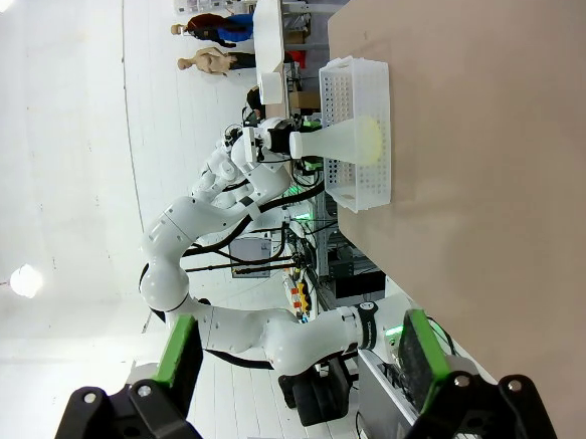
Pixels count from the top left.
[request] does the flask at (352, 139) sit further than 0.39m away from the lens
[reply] Yes.
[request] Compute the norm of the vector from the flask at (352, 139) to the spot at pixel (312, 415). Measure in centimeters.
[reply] 247.5cm.
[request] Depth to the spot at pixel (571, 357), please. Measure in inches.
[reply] 10.7in.
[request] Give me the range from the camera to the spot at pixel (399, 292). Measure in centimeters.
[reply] 95.0cm.
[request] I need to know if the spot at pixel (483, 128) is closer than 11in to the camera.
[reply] No.
